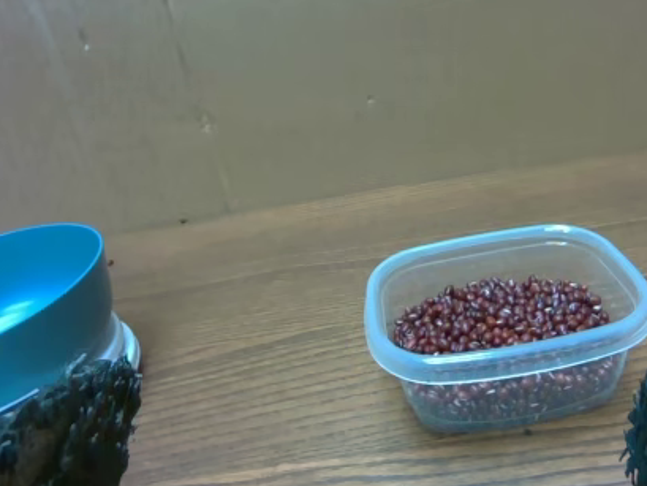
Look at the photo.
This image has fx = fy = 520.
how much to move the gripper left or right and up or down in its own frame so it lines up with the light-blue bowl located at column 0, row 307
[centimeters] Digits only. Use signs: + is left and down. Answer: [31, 17]
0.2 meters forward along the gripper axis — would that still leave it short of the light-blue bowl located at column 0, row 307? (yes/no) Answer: Yes
